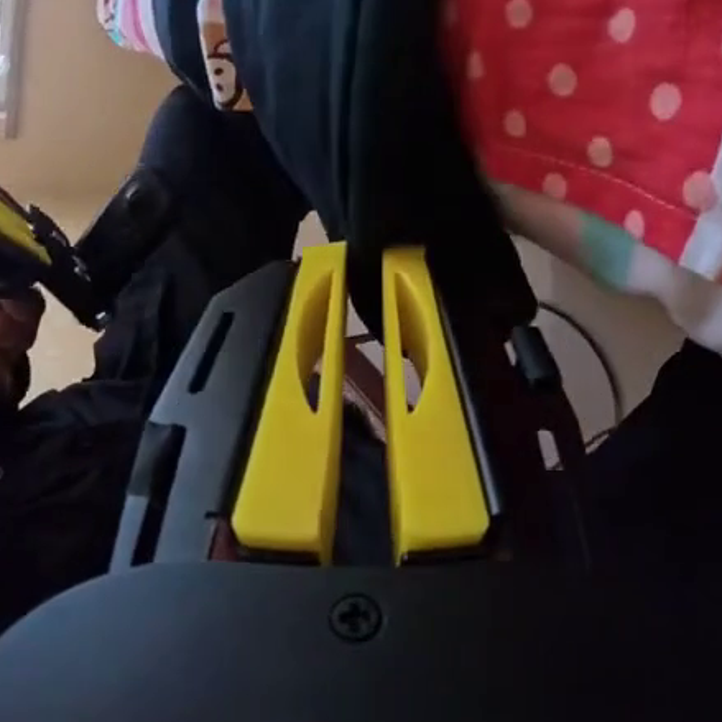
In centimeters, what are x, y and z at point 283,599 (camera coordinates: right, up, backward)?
(-0.9, -3.0, -5.3)

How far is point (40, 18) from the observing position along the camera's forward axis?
1018 mm

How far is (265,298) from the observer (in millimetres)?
98

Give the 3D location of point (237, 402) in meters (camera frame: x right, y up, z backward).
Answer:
(-0.022, -0.008, -0.080)

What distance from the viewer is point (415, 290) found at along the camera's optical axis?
102 mm

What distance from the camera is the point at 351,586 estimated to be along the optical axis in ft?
0.179

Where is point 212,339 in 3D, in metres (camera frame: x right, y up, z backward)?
(-0.030, 0.004, -0.091)

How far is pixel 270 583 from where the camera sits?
0.179 feet

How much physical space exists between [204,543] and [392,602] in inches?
1.10

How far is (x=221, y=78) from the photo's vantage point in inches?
9.43

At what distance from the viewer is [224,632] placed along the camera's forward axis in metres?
0.050

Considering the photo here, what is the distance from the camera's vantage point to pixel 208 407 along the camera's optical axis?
79mm

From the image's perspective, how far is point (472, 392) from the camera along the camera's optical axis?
0.082 m
